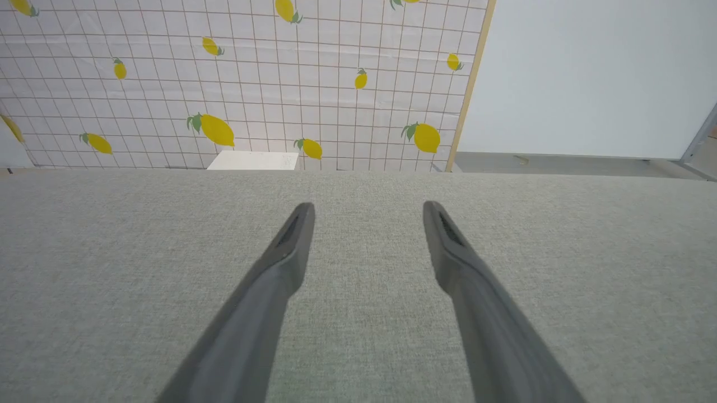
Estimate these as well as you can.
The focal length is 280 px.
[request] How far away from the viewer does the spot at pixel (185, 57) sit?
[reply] approximately 65.8 cm
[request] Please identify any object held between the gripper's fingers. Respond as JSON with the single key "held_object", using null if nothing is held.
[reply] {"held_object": null}
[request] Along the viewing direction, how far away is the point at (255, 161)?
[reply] approximately 76.8 cm
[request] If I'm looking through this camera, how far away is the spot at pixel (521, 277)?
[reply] approximately 18.4 cm
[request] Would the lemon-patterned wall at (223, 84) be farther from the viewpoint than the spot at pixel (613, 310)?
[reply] yes
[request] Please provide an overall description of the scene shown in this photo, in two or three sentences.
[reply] The photo shows a broad, plain grey surface with two dark gripper fingers extending into view from the bottom. Behind the surface is a white backdrop with a grid of thin lines and yellow lemons with green leaves. To the right of the backdrop is a plain, pale area.
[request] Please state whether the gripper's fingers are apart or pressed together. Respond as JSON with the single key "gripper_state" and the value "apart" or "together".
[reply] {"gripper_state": "apart"}
